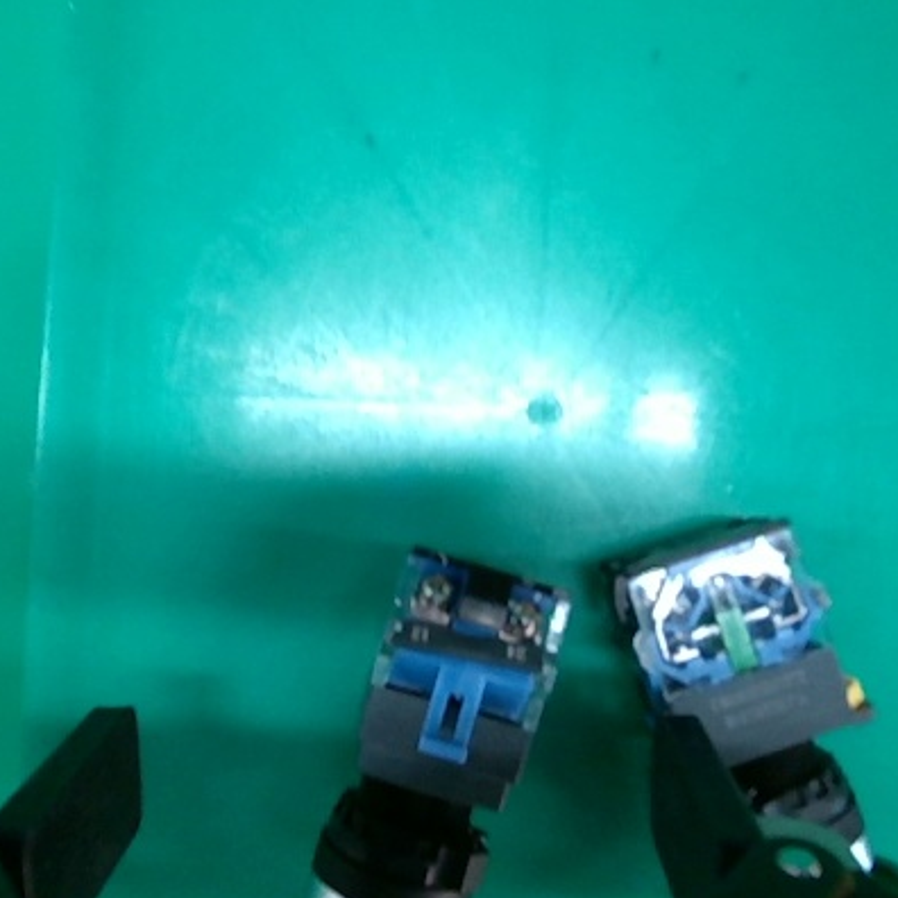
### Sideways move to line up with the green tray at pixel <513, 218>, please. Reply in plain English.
Around 0.9 inches right.

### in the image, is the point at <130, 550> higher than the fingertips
Yes.

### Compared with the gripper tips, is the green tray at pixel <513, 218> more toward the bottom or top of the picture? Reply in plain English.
The green tray at pixel <513, 218> is nearer the top of the picture than the gripper tips.

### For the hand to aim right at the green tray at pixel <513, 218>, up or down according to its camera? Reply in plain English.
That's a move up.

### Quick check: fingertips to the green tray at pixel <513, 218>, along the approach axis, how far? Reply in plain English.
1.5 inches from the fingertips.

